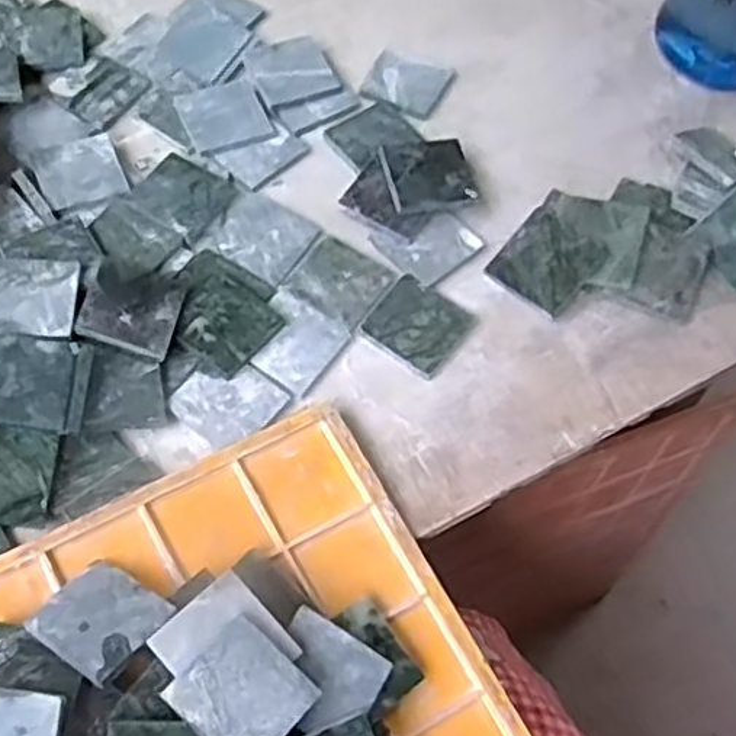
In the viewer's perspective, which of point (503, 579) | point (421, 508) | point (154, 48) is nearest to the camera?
point (421, 508)

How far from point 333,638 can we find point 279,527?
2.54 inches

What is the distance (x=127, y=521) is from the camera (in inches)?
15.86

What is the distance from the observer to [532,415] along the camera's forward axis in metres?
0.483

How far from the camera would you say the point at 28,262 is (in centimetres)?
45.8

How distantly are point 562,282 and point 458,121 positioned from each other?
132 mm

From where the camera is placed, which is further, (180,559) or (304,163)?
(304,163)

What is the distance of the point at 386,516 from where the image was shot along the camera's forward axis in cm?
43.2

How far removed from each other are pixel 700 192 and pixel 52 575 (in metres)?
0.414

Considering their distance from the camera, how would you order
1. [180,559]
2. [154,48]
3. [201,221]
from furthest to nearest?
[154,48] → [201,221] → [180,559]

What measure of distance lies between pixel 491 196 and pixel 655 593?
52.5 cm

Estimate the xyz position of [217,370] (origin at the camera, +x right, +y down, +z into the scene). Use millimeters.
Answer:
(-80, 3, 459)

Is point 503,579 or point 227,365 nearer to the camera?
point 227,365

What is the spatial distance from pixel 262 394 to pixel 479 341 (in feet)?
0.407

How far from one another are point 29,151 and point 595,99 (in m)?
0.348

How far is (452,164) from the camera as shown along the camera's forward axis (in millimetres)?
537

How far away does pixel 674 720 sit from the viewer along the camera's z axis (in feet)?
2.751

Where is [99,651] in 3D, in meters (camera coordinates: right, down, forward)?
(-0.114, 0.121, 0.352)

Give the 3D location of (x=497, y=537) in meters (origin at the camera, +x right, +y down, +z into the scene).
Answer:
(0.097, 0.135, 0.697)

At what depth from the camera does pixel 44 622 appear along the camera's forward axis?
36.0cm

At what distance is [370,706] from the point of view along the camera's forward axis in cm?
37.0

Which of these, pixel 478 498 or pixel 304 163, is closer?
pixel 478 498

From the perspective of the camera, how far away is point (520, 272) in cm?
51.4
